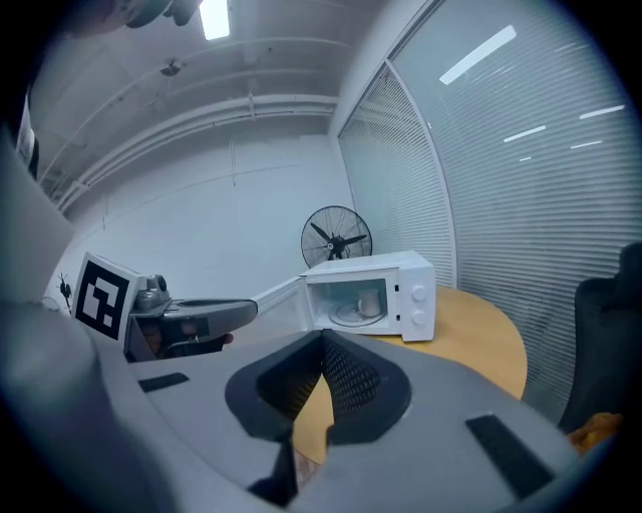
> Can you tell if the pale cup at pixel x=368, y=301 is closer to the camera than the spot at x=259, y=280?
Yes.
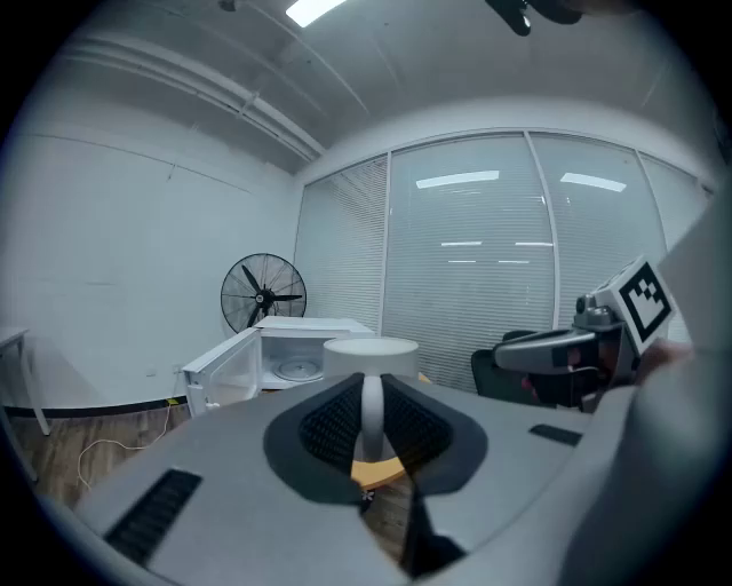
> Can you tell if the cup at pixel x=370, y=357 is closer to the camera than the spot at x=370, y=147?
Yes.
